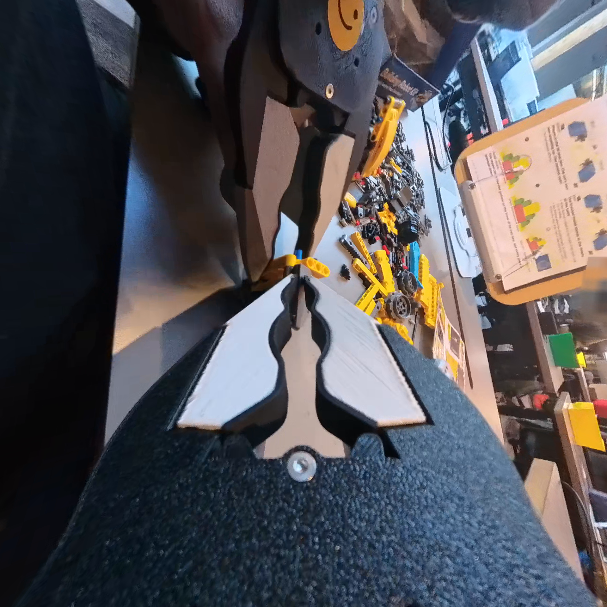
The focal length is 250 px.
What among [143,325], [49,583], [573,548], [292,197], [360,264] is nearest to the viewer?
[49,583]

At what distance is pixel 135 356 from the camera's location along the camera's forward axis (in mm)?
138

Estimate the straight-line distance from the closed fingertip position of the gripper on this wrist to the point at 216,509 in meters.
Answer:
0.120

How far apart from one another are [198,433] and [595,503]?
2.150 m

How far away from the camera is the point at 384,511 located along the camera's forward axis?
1.79 inches

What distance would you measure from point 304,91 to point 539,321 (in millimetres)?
1860

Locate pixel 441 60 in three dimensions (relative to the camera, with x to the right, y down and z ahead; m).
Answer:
(0.235, -0.412, 0.433)

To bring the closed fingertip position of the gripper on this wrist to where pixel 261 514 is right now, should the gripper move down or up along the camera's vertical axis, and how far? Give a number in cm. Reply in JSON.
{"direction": "down", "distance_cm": 5.1}

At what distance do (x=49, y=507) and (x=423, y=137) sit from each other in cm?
79.6

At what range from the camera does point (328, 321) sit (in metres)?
0.099

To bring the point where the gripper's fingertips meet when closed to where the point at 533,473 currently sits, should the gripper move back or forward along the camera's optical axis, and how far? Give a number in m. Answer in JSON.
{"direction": "forward", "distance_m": 0.319}

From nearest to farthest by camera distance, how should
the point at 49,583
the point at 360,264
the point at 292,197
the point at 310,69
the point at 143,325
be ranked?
the point at 49,583, the point at 310,69, the point at 143,325, the point at 292,197, the point at 360,264

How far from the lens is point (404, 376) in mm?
76

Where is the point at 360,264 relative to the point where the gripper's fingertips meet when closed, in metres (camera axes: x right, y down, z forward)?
(0.067, -0.031, 0.142)

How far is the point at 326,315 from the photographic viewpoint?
0.335ft

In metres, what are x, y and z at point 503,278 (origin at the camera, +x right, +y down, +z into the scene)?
(0.415, -0.051, 0.528)

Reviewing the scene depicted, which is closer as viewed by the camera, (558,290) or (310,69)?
(310,69)

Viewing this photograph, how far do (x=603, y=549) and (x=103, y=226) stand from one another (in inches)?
86.80

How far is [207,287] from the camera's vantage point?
173mm

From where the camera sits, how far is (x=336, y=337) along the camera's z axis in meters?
0.091

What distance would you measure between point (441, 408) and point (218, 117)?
0.515 ft

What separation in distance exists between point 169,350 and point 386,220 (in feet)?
1.071

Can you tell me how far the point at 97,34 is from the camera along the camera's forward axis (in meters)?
0.803

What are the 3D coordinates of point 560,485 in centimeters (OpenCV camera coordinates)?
(49.5, 35.2, 49.2)

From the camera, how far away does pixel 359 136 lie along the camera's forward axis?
0.166 meters

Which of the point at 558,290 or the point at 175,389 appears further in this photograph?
the point at 558,290

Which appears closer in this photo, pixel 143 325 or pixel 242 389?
pixel 242 389
